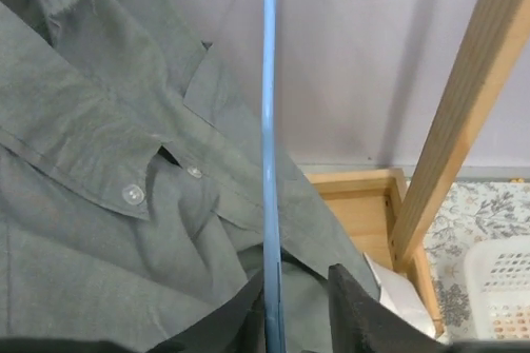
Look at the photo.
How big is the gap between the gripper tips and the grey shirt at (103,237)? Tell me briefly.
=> Close to 4.2 inches.
